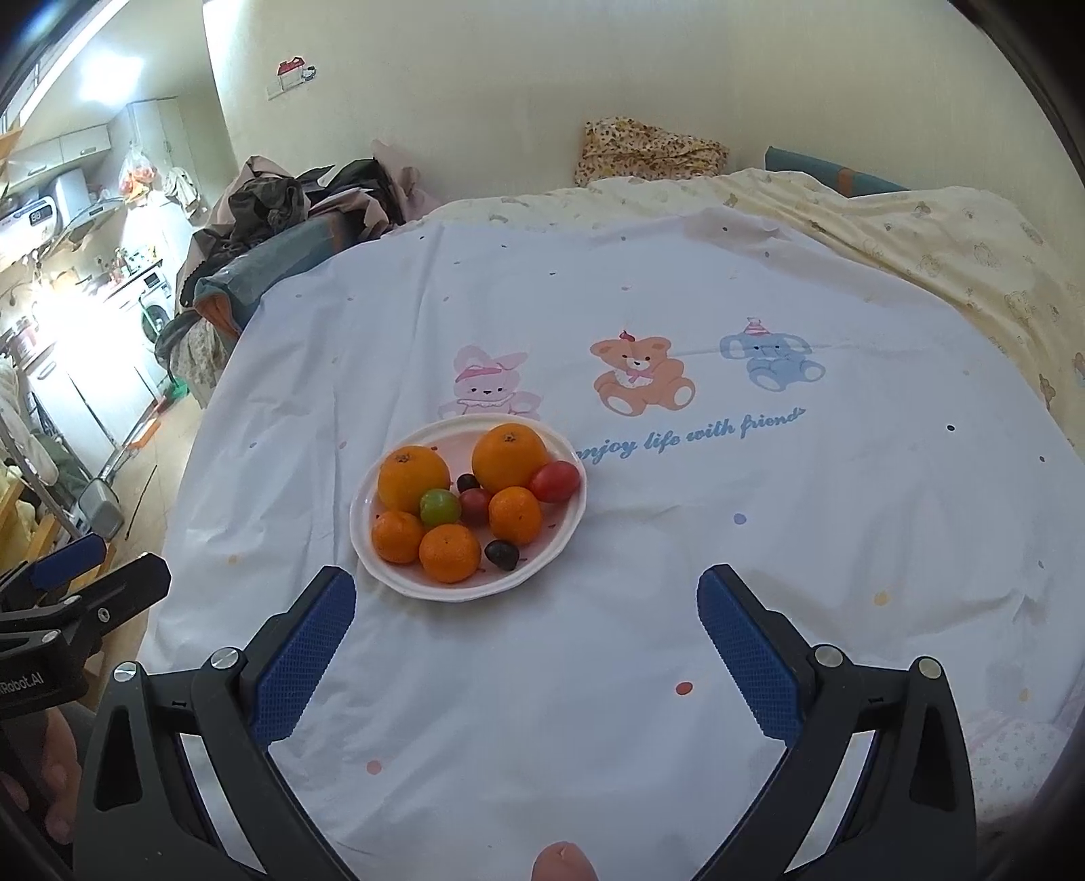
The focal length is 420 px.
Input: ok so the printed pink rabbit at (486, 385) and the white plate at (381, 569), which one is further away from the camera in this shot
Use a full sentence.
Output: Comparing how far the printed pink rabbit at (486, 385) and the white plate at (381, 569) are from the camera, the farther is the printed pink rabbit.
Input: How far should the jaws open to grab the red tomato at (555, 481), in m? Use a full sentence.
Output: The real width of the red tomato at (555, 481) is roughly 0.037 metres.
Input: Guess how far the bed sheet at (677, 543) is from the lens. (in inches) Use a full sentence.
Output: Along the camera's viewing axis, the bed sheet at (677, 543) is 11.2 inches out.
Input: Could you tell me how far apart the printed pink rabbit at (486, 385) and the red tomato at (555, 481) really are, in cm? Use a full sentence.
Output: The printed pink rabbit at (486, 385) and the red tomato at (555, 481) sit about 18.7 centimetres from each other.
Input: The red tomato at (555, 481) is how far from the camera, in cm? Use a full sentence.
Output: In this image, the depth of the red tomato at (555, 481) is roughly 31.5 centimetres.
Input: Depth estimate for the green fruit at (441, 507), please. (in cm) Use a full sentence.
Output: The estimated depth of the green fruit at (441, 507) from the camera is 30.9 centimetres.
